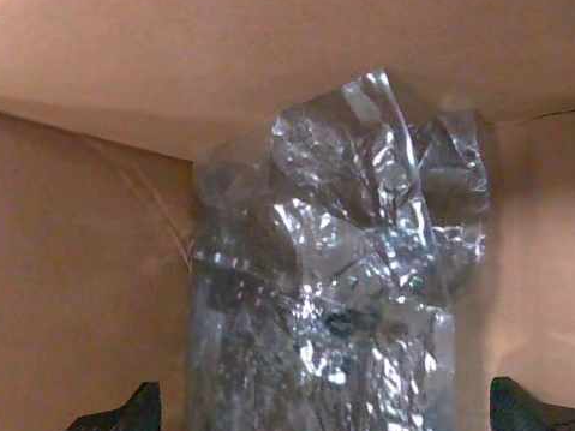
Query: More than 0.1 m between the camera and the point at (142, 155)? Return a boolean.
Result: true
